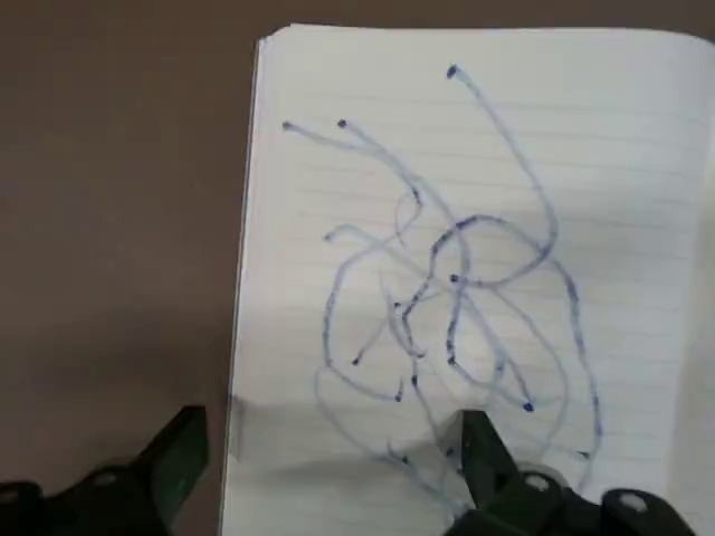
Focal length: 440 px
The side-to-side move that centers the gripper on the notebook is 4.7 cm right.
